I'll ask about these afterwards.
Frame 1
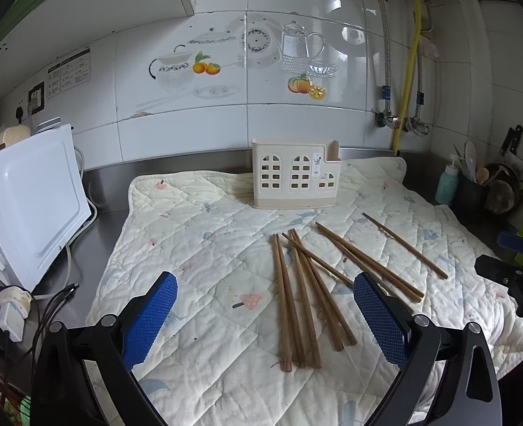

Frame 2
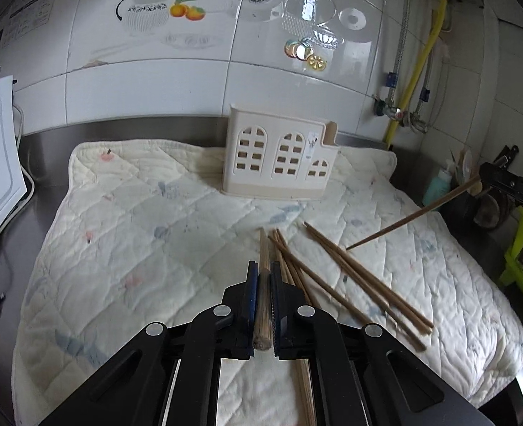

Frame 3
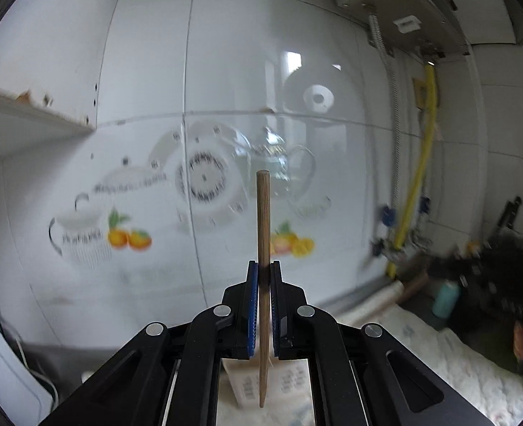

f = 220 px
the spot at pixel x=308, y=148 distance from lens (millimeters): 330
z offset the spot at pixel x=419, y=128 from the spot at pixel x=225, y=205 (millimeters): 140
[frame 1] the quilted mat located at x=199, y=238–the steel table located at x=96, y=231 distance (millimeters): 293
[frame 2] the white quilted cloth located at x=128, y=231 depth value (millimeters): 246
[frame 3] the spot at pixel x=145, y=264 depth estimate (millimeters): 274
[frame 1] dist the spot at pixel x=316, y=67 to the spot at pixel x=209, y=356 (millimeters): 601
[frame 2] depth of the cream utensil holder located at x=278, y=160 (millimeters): 338
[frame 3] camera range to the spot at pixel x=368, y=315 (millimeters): 448
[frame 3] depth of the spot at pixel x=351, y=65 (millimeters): 329
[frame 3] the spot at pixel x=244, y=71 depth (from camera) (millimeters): 266
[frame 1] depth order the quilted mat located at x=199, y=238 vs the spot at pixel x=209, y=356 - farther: quilted mat located at x=199, y=238
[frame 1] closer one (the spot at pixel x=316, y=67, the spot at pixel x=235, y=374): spot at pixel x=235, y=374
